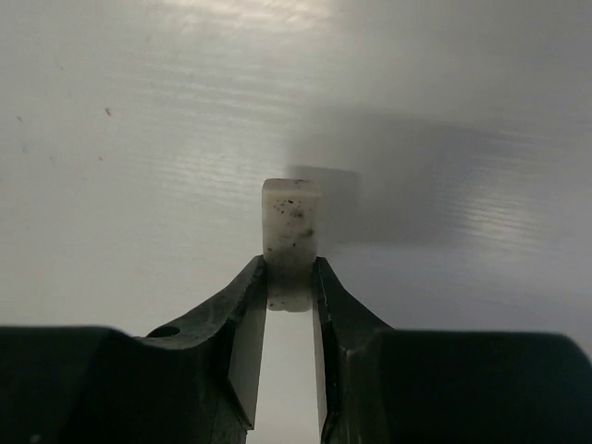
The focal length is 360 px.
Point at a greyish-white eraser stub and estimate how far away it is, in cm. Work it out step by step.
Position in the image: (290, 201)
Edge pixels: (264, 243), (317, 247)
Size in pixels = √((317 - 264)² + (247 - 243)²) = 53 px
Actual size ≈ 2.0 cm
Depth = focal length · actual size / size in pixels = 360 · 2.0 / 53 = 13.6 cm
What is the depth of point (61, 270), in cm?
20.0
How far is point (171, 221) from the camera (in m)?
0.172
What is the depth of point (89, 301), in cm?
20.9
